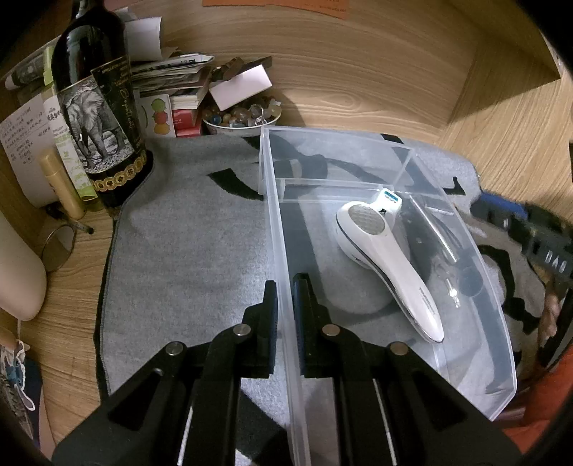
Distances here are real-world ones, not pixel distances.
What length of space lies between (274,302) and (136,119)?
0.626 ft

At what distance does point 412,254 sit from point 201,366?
217mm

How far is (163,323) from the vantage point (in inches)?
5.37

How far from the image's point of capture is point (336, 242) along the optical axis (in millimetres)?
201

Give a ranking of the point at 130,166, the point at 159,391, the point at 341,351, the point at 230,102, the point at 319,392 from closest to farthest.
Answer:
1. the point at 159,391
2. the point at 341,351
3. the point at 319,392
4. the point at 130,166
5. the point at 230,102

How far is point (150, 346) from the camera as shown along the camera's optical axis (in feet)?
0.406

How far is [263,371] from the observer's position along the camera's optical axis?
65 mm

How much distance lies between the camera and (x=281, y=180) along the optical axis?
0.211 meters

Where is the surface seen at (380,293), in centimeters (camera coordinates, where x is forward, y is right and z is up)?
(17.5, 8.2, -5.2)

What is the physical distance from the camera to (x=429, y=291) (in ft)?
0.596

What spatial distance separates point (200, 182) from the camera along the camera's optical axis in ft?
0.712

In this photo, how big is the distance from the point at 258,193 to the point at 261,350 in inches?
6.76

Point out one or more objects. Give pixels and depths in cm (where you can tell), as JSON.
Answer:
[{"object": "dark elephant-label bottle", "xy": [97, 108]}, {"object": "clear bin", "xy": [283, 222]}, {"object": "grey mat", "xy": [186, 251], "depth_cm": 17.3}]

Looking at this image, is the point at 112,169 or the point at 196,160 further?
the point at 196,160

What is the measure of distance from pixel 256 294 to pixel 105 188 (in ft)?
0.549

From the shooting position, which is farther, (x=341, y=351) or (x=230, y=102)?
(x=230, y=102)

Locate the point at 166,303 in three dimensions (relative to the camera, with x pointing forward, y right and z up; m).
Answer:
(0.146, -0.092, -0.054)

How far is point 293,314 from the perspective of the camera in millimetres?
90
